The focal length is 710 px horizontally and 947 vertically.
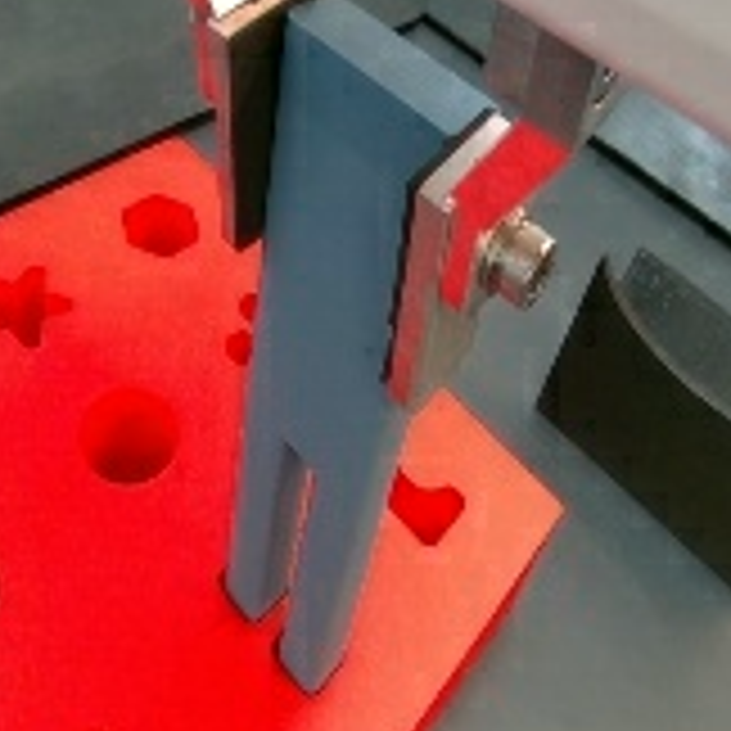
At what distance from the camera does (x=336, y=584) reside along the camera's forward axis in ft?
0.591

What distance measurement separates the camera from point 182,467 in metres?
0.243

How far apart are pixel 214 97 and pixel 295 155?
0.058ft

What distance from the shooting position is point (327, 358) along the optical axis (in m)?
0.154

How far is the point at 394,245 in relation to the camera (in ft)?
0.436

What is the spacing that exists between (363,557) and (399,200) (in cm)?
7.6

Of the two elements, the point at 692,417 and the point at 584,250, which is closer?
the point at 692,417

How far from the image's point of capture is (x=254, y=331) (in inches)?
6.55

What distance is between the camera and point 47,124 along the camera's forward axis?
376 mm

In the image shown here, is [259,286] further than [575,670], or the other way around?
[575,670]

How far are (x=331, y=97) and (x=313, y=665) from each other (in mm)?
123

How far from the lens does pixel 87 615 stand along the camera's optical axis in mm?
203

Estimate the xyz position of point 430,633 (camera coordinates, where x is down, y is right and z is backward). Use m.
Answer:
(0.066, 0.021, -0.232)

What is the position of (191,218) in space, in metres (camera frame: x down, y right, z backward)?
(-0.051, -0.081, -0.325)

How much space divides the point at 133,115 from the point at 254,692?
30.0 centimetres

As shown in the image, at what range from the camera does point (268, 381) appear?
16.9 centimetres

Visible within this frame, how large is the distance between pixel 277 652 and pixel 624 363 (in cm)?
21.0

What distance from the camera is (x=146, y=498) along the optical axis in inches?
9.10

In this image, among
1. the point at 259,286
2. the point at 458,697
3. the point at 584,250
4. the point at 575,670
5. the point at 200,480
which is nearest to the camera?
the point at 259,286

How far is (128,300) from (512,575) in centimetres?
16.9

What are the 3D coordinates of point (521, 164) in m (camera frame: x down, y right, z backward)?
(-0.021, 0.021, -0.102)

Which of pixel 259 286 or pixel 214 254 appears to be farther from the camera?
pixel 214 254

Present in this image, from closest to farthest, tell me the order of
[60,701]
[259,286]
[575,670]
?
[259,286]
[60,701]
[575,670]
